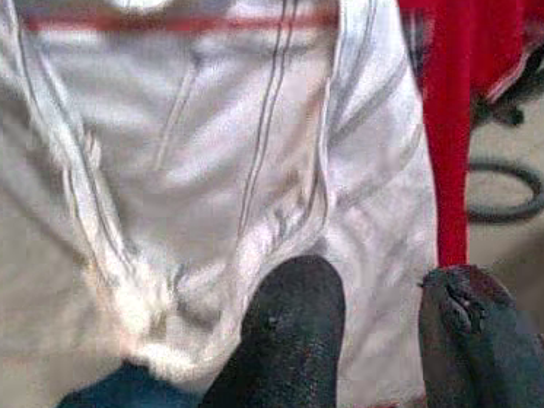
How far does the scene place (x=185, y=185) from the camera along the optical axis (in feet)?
1.187

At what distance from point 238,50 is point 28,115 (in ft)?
0.399

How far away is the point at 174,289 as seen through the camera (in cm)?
38.6

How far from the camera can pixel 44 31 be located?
33.1cm

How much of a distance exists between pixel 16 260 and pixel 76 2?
0.160m

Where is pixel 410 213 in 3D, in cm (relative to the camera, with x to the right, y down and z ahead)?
(8.4, 0.6, 34.9)

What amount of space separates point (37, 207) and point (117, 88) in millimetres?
89

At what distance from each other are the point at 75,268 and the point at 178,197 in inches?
3.25

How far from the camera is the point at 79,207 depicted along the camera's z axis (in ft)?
1.155

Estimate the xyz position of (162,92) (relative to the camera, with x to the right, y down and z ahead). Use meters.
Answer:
(-0.060, -0.061, 0.339)

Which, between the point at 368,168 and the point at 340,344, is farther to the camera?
the point at 368,168

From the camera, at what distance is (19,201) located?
0.363m

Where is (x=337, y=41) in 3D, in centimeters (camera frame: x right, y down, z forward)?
(3.5, -8.6, 31.7)

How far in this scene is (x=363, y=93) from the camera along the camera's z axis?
0.325 metres

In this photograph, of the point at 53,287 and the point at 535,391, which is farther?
the point at 53,287

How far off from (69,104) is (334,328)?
0.297 m

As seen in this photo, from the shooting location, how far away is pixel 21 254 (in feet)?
1.238

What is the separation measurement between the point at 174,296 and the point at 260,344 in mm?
322

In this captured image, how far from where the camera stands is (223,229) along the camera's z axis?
37.6 cm

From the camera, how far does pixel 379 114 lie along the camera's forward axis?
13.06 inches

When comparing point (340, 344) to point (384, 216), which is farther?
point (384, 216)
